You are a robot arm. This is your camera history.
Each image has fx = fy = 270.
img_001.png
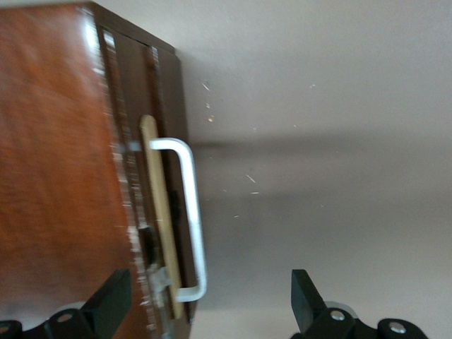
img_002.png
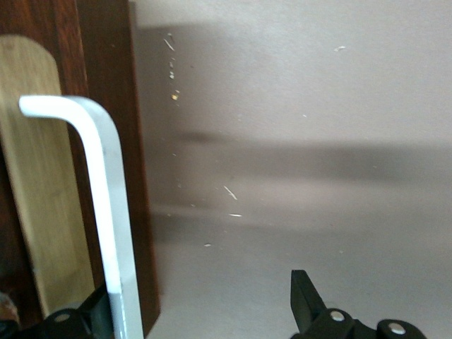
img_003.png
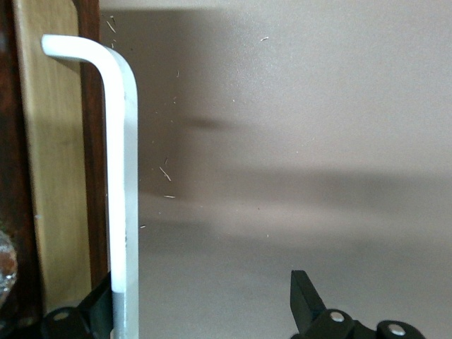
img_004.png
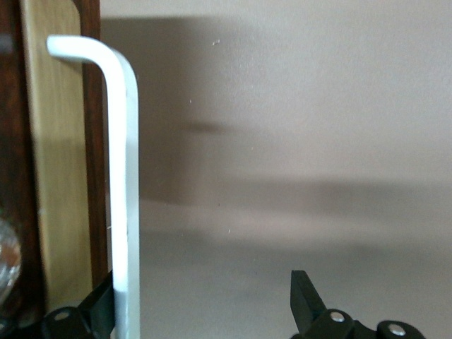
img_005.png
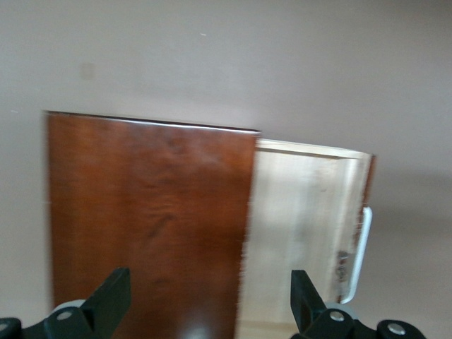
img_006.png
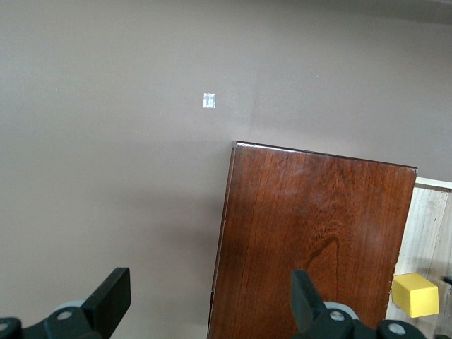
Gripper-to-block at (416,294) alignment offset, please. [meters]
right: 0.318 metres and down: 0.162 metres

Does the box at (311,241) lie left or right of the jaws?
right

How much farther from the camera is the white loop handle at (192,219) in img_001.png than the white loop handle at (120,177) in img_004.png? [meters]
0.135 metres

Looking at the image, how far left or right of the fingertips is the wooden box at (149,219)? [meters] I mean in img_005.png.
left: 0.089 metres

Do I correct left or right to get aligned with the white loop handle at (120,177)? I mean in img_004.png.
left

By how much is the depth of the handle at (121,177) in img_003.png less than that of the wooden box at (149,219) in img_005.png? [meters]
0.237 metres

